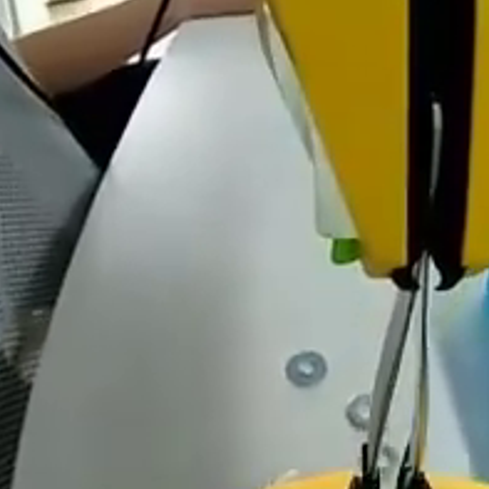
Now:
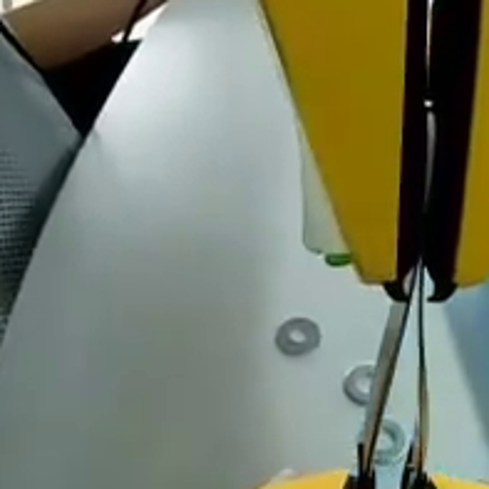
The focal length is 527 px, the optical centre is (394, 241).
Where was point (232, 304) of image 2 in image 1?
[246, 337]
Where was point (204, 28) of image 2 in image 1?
[212, 59]
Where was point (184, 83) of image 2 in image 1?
[195, 120]
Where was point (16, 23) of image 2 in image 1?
[29, 55]
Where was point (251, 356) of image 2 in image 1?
[265, 385]
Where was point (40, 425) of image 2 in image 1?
[77, 447]
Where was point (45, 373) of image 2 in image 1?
[79, 400]
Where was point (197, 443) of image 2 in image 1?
[219, 462]
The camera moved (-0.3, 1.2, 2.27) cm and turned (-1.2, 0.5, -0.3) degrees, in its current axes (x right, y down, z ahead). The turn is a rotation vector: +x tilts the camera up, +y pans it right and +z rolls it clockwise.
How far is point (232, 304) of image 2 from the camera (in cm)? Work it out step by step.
Same point in image 1: (246, 337)
Lens distortion: too large to triangulate
Depth by eye: about 18.8 cm
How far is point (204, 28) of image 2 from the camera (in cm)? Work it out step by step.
Same point in image 1: (212, 59)
Lens distortion: too large to triangulate
Depth by eye: about 40.0 cm
